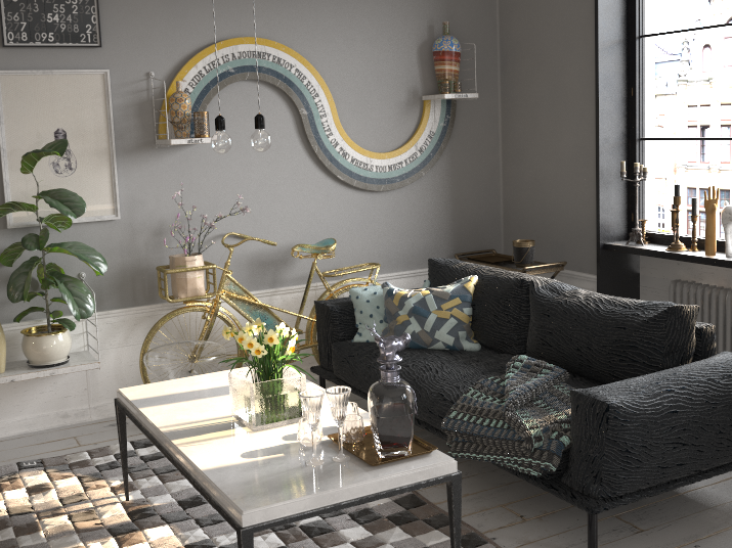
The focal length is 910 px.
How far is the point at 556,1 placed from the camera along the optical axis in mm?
5443

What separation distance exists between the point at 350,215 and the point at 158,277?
4.25 feet

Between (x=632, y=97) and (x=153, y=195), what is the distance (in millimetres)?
2815

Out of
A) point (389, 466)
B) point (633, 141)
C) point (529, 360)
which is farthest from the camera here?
point (633, 141)

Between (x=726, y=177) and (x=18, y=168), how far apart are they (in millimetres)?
41681

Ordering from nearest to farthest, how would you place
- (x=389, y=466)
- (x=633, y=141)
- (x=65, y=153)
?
1. (x=389, y=466)
2. (x=65, y=153)
3. (x=633, y=141)

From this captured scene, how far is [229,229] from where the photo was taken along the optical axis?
5.24m

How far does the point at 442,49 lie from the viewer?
18.3 ft

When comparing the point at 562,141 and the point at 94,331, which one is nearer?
the point at 94,331

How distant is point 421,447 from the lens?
2942 millimetres

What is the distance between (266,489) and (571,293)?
1.99m

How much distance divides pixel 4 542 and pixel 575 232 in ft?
11.8

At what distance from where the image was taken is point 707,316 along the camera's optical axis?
497 centimetres

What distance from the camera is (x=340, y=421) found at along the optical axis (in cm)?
284

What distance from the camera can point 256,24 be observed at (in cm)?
516

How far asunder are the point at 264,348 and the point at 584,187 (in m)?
2.85

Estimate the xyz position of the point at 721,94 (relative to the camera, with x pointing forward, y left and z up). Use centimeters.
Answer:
(4146, -1632, 826)

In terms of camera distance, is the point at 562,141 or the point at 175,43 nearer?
the point at 175,43

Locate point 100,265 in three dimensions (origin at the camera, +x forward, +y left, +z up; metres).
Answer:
(4.64, 1.36, 0.05)

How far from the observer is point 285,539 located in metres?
3.43

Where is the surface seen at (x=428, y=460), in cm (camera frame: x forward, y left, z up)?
(283, -19, -58)

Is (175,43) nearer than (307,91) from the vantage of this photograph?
Yes

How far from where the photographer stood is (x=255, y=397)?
3131mm
